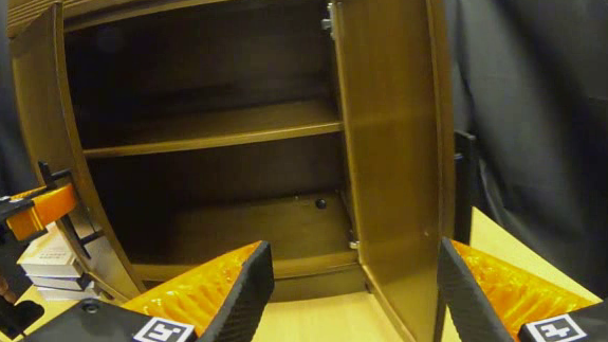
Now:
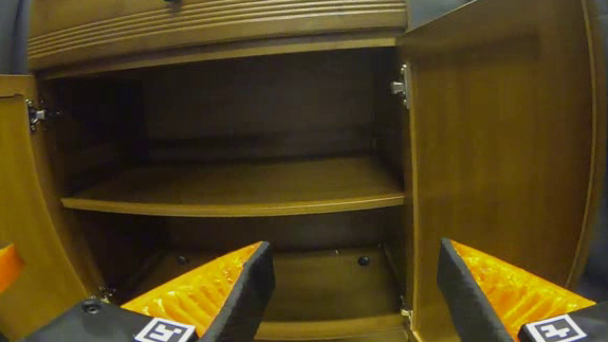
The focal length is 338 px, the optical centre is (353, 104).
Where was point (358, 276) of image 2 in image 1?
[316, 217]
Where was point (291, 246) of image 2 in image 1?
[258, 193]
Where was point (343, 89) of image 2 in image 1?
[292, 42]
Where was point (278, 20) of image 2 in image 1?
out of view
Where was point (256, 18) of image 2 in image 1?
out of view
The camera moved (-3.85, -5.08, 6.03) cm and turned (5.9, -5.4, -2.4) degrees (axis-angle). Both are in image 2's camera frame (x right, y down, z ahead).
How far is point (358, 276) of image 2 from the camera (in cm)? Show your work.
Match in image 1: (316, 217)
Lens distortion: too large to triangulate
Depth by eye: about 62.2 cm
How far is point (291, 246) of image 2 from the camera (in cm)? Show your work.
Match in image 1: (258, 193)
Lens distortion: too large to triangulate
Depth by eye: about 74.7 cm
